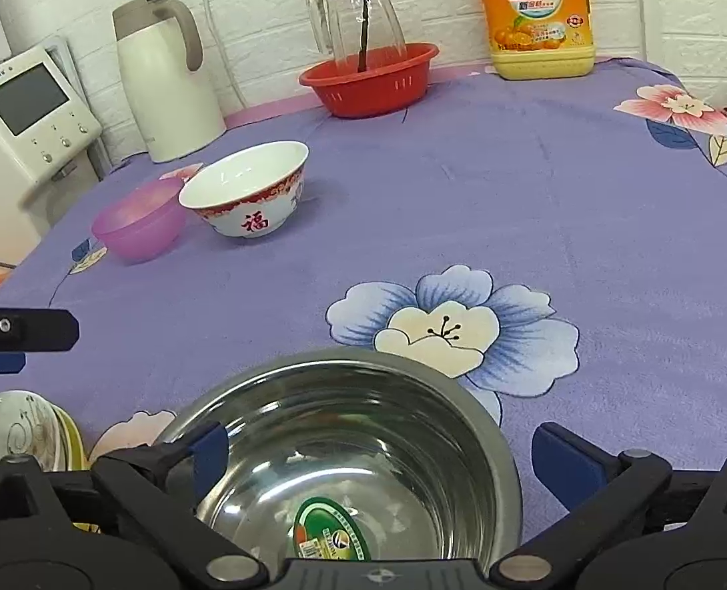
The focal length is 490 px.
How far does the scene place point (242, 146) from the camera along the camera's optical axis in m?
0.627

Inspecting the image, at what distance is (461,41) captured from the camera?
0.664 metres

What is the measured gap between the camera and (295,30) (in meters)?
0.680

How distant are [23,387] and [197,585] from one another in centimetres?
36.2

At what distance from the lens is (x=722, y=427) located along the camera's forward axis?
16.6 cm

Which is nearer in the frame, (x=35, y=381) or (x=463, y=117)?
(x=35, y=381)

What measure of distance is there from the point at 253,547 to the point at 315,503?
30 mm

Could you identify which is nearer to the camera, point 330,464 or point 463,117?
point 330,464

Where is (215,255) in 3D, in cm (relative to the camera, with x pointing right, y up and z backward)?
(-12.1, 3.3, -39.4)

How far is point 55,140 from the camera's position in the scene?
0.669 m

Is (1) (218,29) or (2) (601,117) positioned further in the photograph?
(1) (218,29)

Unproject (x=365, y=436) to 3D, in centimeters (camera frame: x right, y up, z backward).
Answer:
(0.0, -4.6, -15.7)

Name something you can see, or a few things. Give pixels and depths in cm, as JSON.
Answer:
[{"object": "stainless steel bowl", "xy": [355, 456], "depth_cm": 15.9}]

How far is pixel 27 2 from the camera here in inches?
25.19

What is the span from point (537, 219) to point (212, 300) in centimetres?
23.2

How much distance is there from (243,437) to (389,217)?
24.4 cm

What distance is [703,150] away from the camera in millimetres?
336

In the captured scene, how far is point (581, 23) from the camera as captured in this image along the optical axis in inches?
20.47
